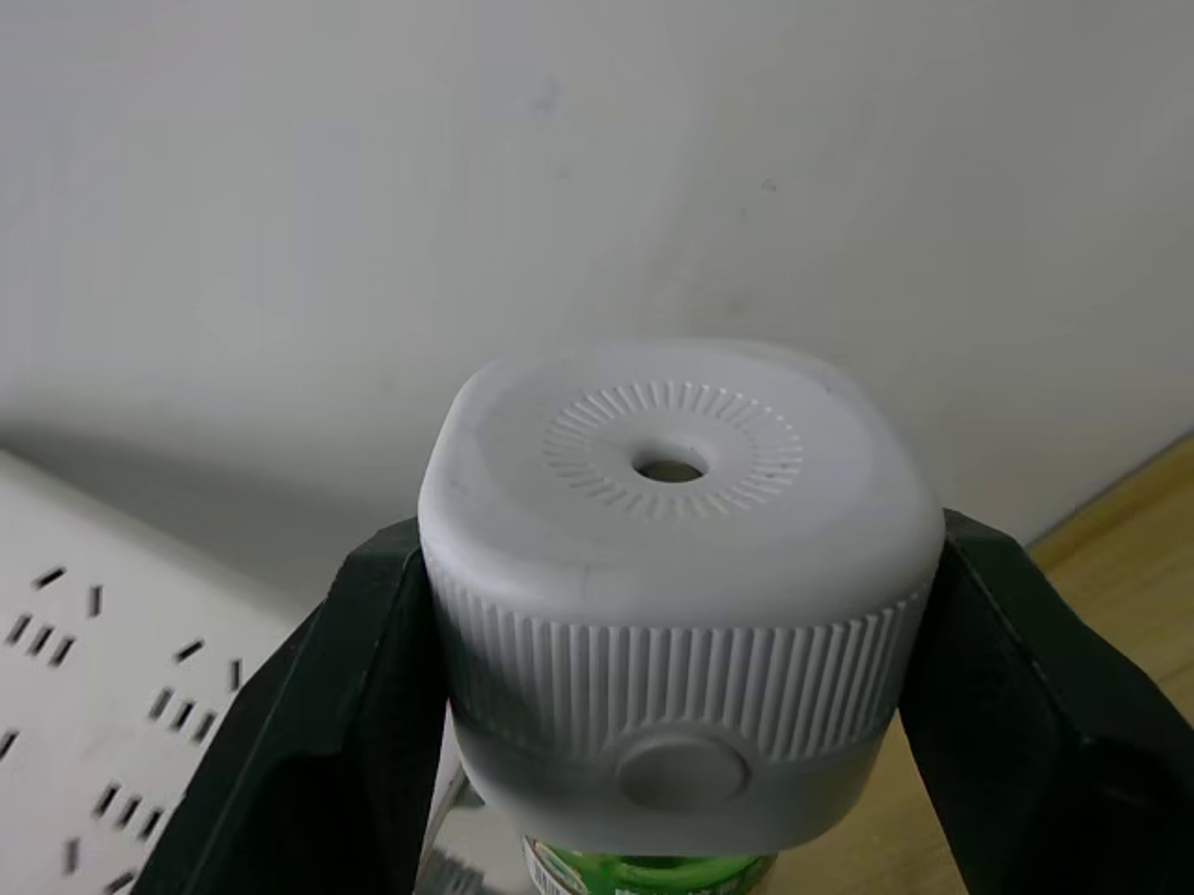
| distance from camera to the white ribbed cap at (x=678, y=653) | 7 centimetres |
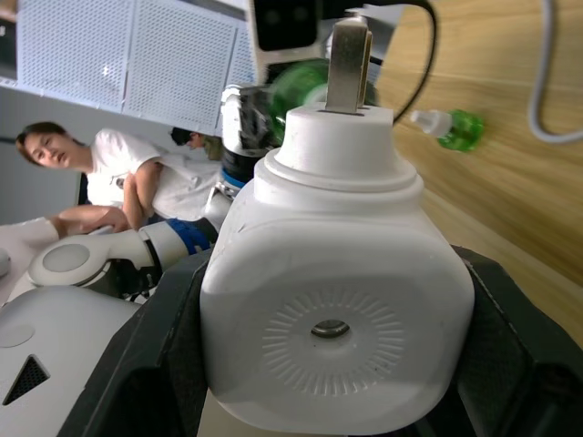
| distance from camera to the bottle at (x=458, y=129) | 39 centimetres |
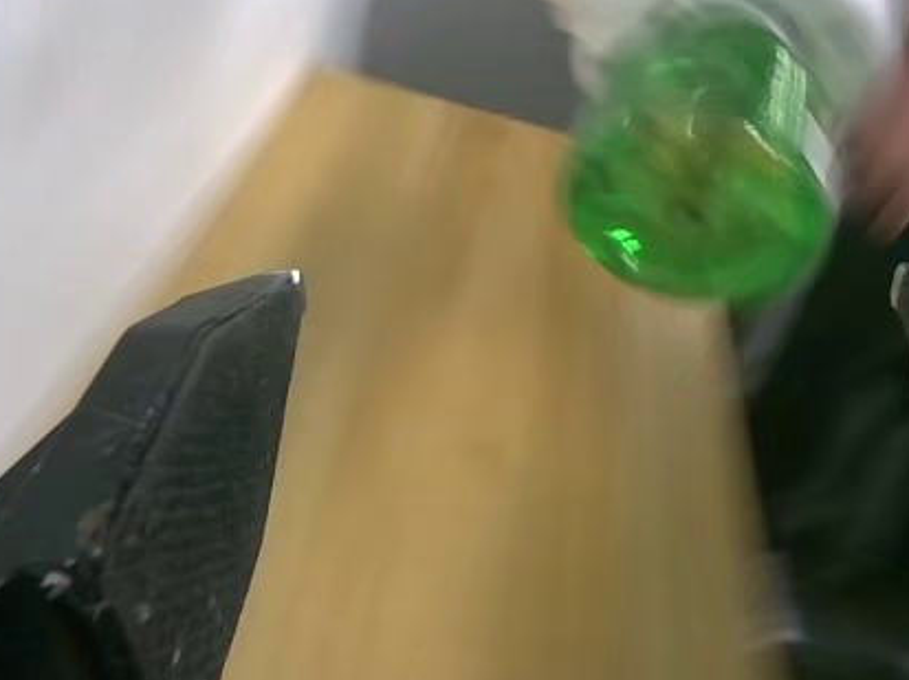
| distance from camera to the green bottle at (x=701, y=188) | 14 centimetres |
